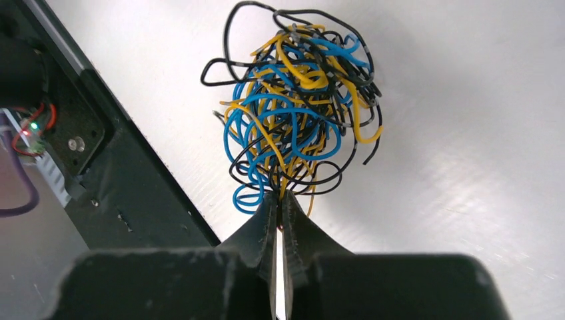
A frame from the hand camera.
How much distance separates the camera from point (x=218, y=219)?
~21.9 cm.
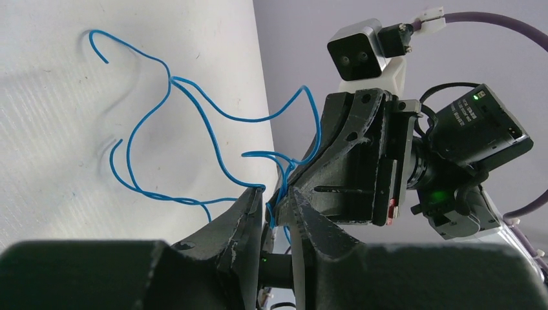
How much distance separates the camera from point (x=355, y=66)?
~24.4 cm.
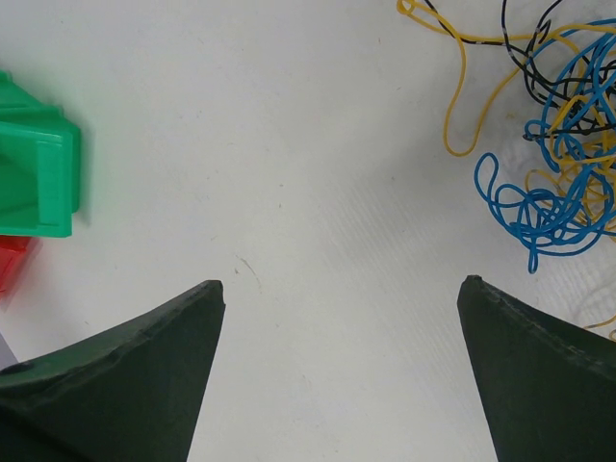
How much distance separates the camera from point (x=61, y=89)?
~44.0 cm.
